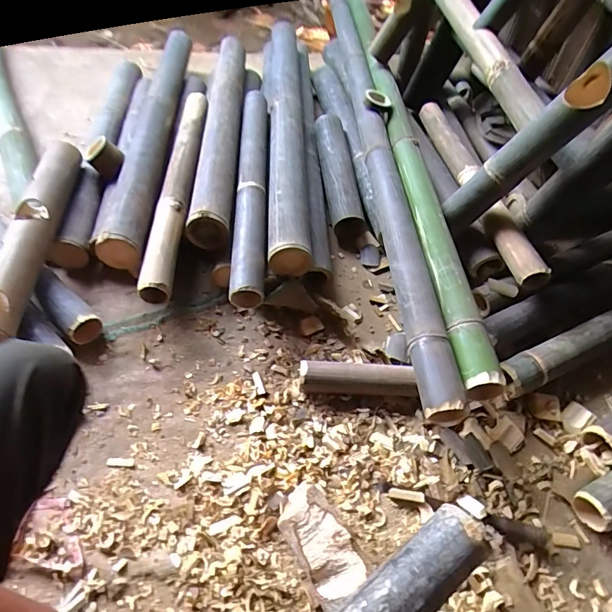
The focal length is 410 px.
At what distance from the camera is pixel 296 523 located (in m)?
0.546

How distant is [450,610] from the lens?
54.7cm

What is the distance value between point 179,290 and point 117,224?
0.517ft

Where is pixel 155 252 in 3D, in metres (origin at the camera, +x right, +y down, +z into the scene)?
(-0.262, -0.092, 0.717)

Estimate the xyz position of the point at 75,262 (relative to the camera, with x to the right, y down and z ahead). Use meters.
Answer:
(-0.447, -0.085, 0.801)

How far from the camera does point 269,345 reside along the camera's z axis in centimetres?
76.0

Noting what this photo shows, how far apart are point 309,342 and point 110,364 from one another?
13.82 inches

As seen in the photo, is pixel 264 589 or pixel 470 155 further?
pixel 470 155

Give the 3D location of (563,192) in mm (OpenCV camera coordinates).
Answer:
(478, -211, 767)

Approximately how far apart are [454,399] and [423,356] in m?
0.077

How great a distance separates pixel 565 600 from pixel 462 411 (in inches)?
11.70

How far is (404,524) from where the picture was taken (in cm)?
60.5

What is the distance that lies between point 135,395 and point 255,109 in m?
0.719

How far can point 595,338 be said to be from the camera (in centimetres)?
74.1

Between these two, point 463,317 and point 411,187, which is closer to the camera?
point 463,317

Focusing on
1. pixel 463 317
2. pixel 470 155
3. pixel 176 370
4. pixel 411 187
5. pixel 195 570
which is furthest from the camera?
pixel 470 155

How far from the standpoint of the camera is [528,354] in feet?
2.363

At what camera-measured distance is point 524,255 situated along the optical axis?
0.754 m

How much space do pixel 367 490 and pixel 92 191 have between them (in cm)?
75.6

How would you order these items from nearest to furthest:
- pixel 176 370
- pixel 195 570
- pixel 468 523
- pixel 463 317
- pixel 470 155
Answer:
pixel 468 523, pixel 195 570, pixel 463 317, pixel 176 370, pixel 470 155

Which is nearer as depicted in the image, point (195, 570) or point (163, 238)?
point (195, 570)

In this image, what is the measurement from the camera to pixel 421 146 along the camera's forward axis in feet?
3.075

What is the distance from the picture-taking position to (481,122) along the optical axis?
3.539 ft
